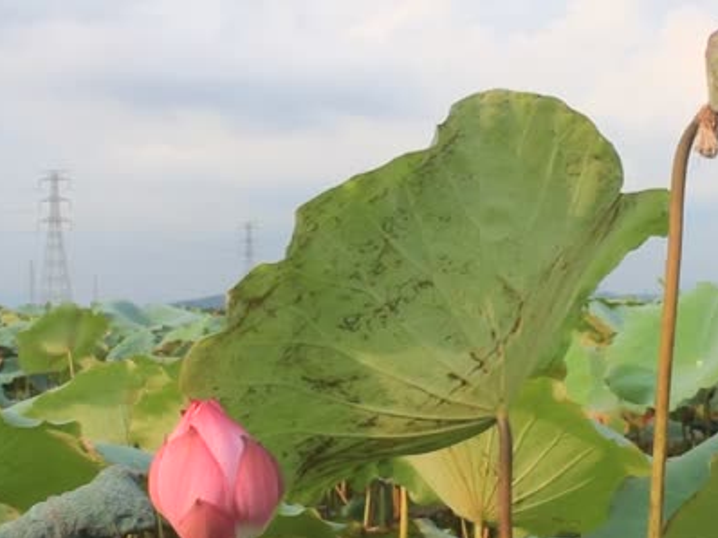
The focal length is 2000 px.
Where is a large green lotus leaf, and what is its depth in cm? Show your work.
Position in the image: (423, 289)
Edges: (249, 426), (610, 145)
Apparent size = √((610 - 249)² + (426 - 145)²) = 457 px
Physical size ≈ 38.6 cm
Depth = focal length · physical size / apparent size = 2000 · 38.6 / 457 = 168.9 cm
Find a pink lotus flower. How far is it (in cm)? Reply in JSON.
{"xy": [213, 481], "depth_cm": 153.1}
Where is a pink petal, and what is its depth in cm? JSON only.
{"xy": [257, 490], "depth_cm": 155.3}
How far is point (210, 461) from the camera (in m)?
1.534
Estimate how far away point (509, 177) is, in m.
1.672
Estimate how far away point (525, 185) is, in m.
1.672
